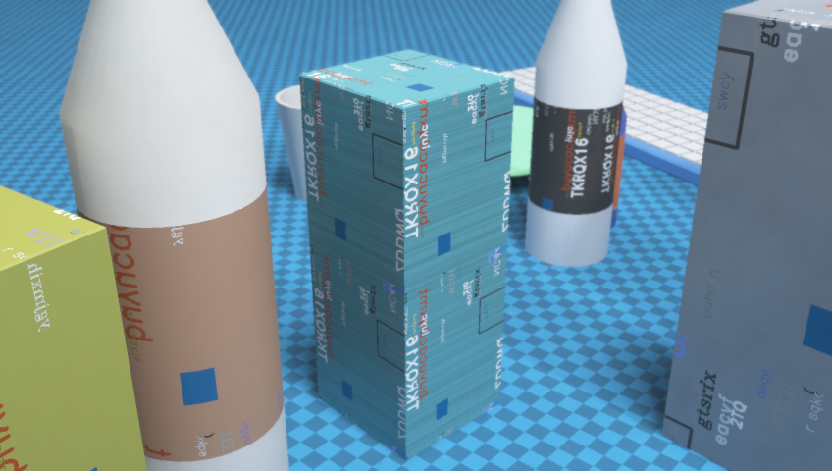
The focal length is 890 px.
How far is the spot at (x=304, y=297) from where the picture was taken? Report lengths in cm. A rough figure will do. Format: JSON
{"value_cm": 59}
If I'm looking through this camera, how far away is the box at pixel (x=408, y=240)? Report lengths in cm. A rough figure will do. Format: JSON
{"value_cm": 39}
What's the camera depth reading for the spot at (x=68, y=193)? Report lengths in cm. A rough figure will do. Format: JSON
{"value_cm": 75}
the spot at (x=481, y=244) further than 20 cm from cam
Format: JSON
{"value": true}
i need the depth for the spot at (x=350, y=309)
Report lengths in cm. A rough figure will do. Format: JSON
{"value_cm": 43}
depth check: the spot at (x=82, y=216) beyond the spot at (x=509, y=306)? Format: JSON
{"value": false}
